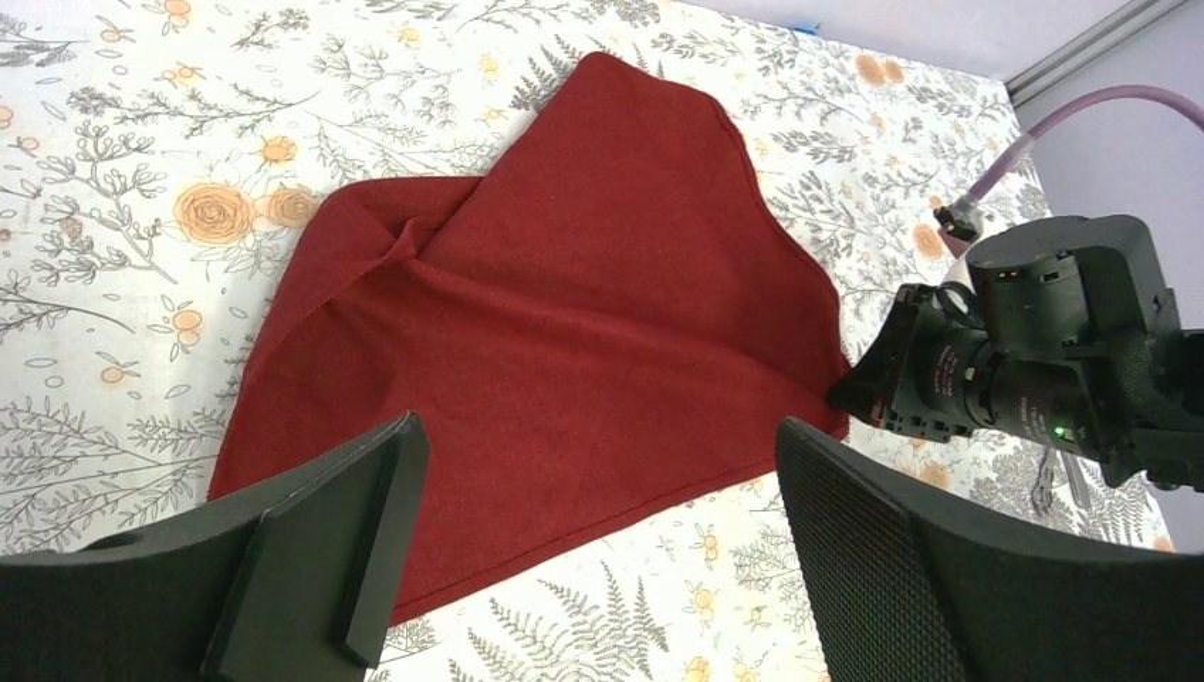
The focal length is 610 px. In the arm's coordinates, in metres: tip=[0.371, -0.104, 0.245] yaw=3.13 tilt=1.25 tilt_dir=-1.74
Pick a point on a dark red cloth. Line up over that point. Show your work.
Dark red cloth: pixel (574, 301)
Where the gripper would land: (435, 505)
Error right in the picture ≈ 0.079 m
Error up in the picture ≈ 0.137 m
Picture right, in the arm's axes = (cos(yaw), sin(yaw)) = (cos(3.13), sin(3.13)) = (-1.000, 0.012)
Picture up, in the arm's axes = (-sin(yaw), cos(yaw)) = (-0.012, -1.000)
Move = error right × picture right + error up × picture up = 0.079 × (-1.000, 0.012) + 0.137 × (-0.012, -1.000) = (-0.081, -0.136) m
Goal = tip + move = (0.371, -0.104) + (-0.081, -0.136) = (0.290, -0.240) m
Distance to move = √((-0.081)² + (-0.136)²) = 0.158 m
Lined up before the move (within 0.02 m)? 0.158 ≥ 0.02, so no
